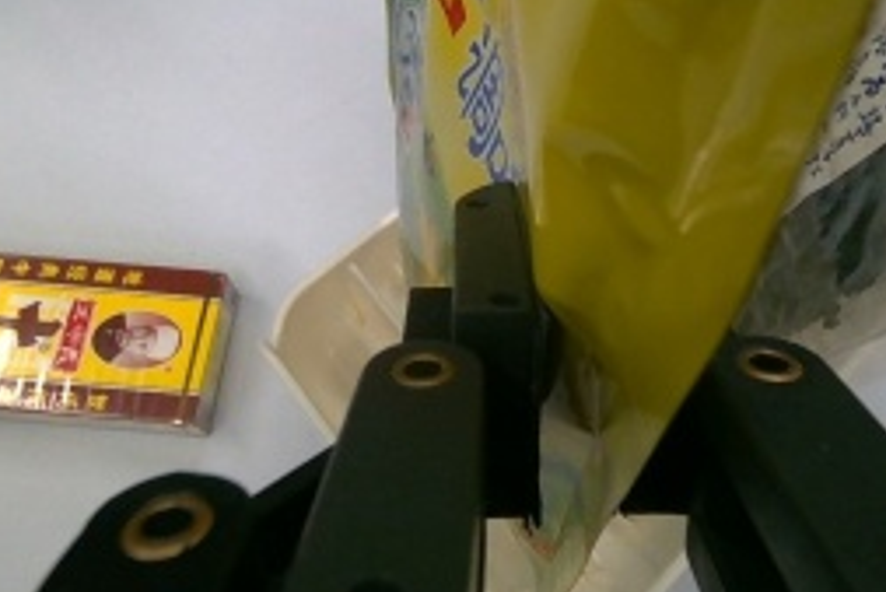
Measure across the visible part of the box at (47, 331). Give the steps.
True size ≈ 5.9 cm
Endpoints: (40, 419), (54, 262)
Size in the image = √((54 − 40)² + (419 − 262)²) = 158 px
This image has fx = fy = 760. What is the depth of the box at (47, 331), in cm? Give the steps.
Distance = focal length × true size / size in the image = 760 × 5.9 / 158 = 28.4 cm
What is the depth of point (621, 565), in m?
0.21
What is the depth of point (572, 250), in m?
0.07
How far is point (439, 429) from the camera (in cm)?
6.3
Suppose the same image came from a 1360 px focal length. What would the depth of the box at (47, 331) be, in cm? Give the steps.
Distance = focal length × true size / size in the image = 1360 × 5.9 / 158 = 50.8 cm
